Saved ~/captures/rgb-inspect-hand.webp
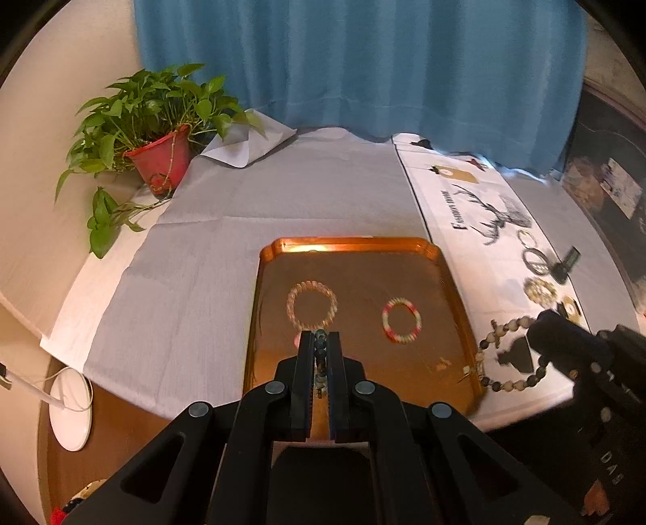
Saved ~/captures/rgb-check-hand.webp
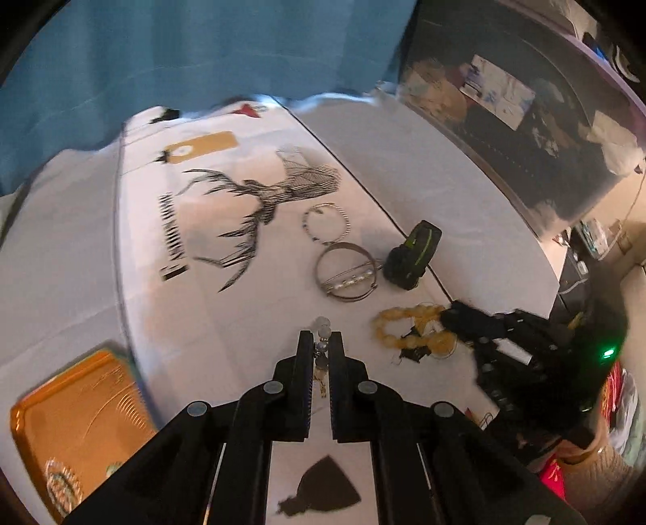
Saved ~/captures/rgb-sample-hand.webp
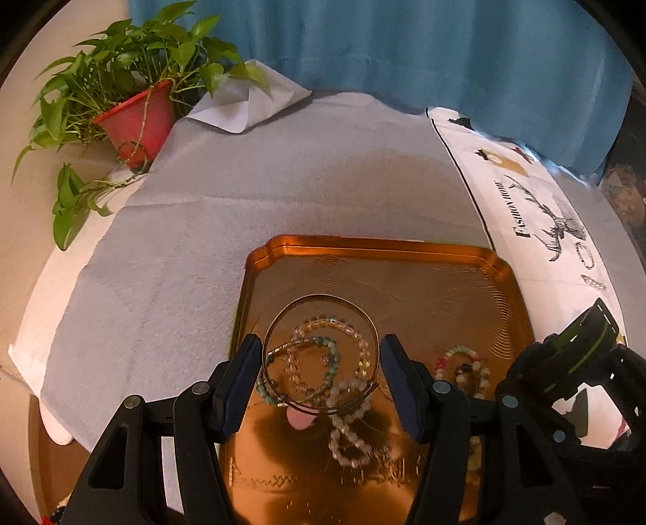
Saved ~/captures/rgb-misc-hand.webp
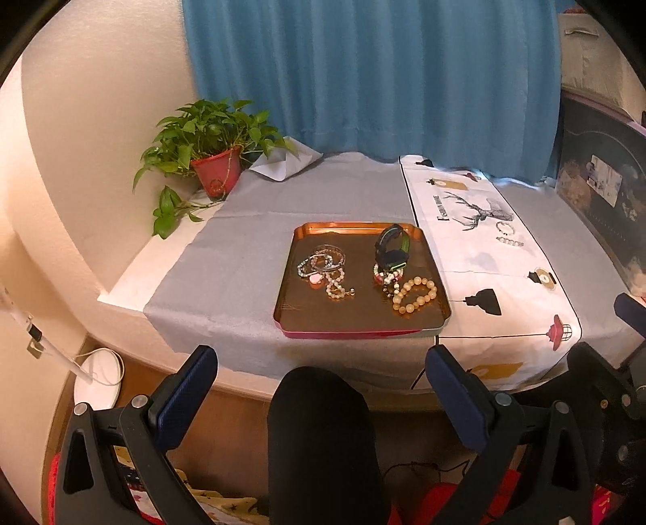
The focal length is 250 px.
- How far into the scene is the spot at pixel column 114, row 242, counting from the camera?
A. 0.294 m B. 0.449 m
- B
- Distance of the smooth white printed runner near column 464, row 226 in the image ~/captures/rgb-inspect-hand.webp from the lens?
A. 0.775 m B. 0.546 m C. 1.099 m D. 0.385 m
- D
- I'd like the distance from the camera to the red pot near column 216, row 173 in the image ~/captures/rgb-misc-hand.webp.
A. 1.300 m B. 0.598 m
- B
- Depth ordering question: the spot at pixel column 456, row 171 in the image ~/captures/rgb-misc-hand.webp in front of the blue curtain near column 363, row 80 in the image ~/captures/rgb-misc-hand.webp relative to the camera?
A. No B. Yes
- A
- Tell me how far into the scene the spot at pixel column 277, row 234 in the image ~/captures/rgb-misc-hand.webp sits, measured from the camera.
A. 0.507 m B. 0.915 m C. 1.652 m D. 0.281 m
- A
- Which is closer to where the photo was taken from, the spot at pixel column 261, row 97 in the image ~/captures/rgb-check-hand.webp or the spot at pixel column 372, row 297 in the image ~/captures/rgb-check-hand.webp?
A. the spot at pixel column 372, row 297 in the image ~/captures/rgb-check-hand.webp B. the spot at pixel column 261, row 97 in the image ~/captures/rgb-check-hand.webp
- A
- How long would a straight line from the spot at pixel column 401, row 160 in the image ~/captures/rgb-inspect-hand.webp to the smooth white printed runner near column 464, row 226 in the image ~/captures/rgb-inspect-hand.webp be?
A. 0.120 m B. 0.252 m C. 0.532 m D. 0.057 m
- B
